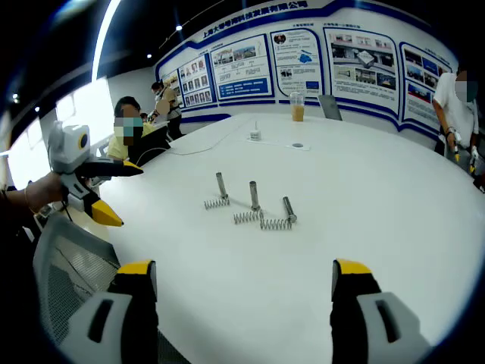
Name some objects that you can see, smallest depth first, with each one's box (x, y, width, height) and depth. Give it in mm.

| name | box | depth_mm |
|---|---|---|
| metal bolt | [283, 196, 14, 27] | 249 |
| metal spring | [260, 218, 32, 12] | 256 |
| metal spring | [233, 211, 31, 13] | 281 |
| metal bolt | [249, 181, 12, 30] | 291 |
| metal spring | [204, 199, 26, 11] | 325 |
| metal bolt | [216, 172, 12, 27] | 333 |
| laptop | [128, 127, 43, 40] | 641 |
| plastic drink cup | [290, 92, 15, 29] | 767 |
| gray mesh chair | [318, 95, 25, 26] | 1005 |

